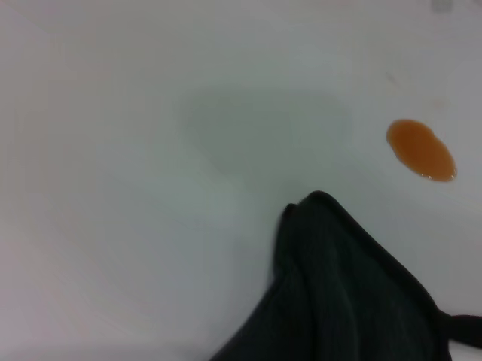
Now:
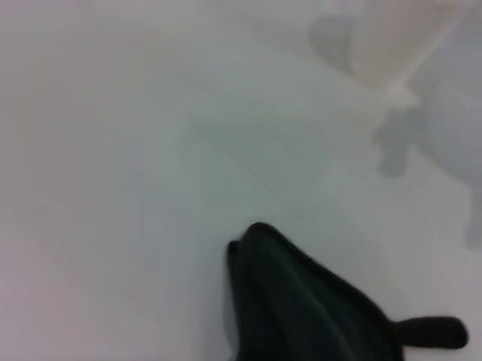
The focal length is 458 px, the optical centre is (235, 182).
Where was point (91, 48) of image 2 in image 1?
out of view
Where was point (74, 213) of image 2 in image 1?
[166, 52]
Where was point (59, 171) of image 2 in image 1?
[147, 22]
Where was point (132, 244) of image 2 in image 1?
[217, 72]
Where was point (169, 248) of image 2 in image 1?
[246, 73]
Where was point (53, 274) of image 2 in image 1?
[161, 93]
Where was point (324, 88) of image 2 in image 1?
out of view
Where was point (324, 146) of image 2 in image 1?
out of view
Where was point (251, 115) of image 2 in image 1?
out of view
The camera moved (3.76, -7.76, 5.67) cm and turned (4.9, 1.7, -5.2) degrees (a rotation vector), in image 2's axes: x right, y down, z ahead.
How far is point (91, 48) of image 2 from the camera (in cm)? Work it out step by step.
In image 1: out of view, so can't triangulate
Depth: about 30.4 cm
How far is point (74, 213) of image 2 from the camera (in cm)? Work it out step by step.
In image 1: (166, 52)
Lens distortion: small
With the camera's turn undone = (166, 52) rotated by (-4.9, -1.7, 5.2) degrees = (164, 87)
Disparity in y = 87 - 213 = -126 px
Pixels from centre = 87 - 182 = -95 px
Depth = (focal length * move down - pixels from centre * move ahead) / disparity = (458 * (-7.76) - (-95) * 5.67) / (-126) = (-3554.08 - (-538.65)) / (-126) = -3015.43 / (-126) = 23.9 cm
